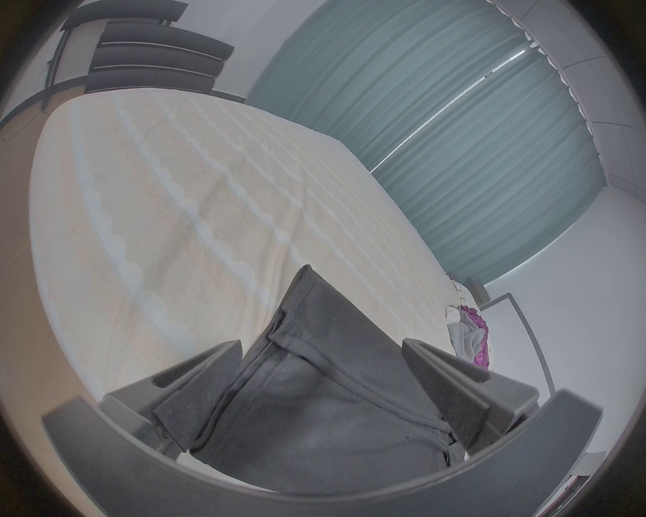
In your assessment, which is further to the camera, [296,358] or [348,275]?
[348,275]

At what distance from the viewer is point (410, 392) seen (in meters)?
0.191

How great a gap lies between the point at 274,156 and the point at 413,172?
4.764 feet

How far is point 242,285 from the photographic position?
147 millimetres

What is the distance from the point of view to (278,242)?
0.203m

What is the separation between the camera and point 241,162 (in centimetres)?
23.1

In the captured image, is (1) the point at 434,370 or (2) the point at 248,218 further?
(2) the point at 248,218

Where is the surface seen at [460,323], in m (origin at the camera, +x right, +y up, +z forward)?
(0.516, -0.244, 0.525)

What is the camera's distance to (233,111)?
31.2 centimetres

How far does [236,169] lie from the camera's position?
0.701 feet

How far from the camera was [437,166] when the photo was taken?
1217 mm

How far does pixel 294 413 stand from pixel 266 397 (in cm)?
2.6

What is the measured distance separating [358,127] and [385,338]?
5.527 ft

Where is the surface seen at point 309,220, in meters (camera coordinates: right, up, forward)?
(-0.021, 0.061, 0.276)

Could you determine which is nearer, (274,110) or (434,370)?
(434,370)

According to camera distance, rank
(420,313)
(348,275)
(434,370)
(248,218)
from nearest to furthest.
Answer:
1. (434,370)
2. (248,218)
3. (348,275)
4. (420,313)

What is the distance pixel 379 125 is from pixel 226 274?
1695 mm

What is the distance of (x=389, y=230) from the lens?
1.981 feet

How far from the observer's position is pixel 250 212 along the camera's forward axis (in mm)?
193

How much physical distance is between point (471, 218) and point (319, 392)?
1860mm

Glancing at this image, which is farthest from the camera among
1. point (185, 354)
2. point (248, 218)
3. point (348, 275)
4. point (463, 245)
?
point (463, 245)

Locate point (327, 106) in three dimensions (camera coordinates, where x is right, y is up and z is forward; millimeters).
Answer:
(47, 1400, 1292)

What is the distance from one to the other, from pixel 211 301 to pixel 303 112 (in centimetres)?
193.4
